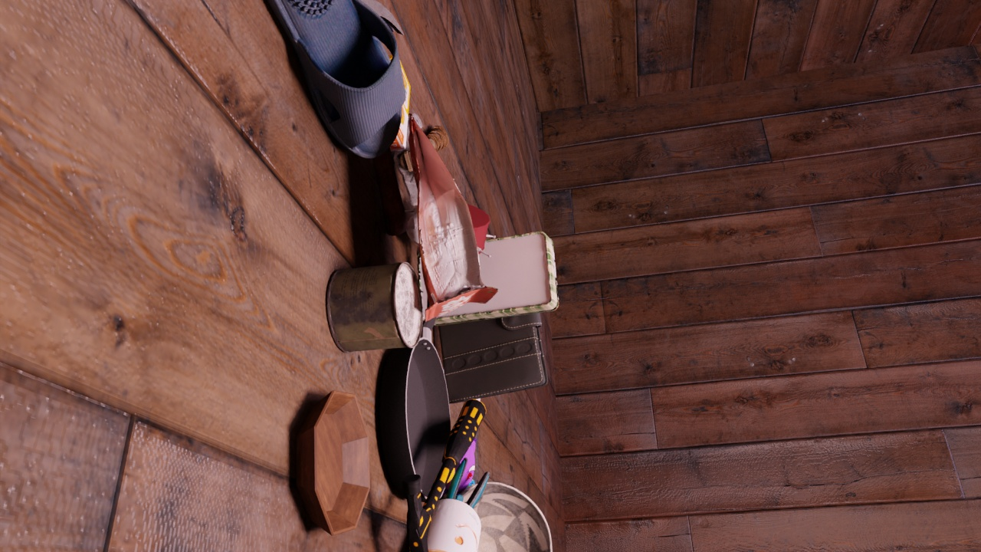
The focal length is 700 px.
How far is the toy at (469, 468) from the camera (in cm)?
103.4
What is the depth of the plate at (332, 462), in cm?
64.3
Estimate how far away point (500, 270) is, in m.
1.011
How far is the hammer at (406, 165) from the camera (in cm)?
109.6
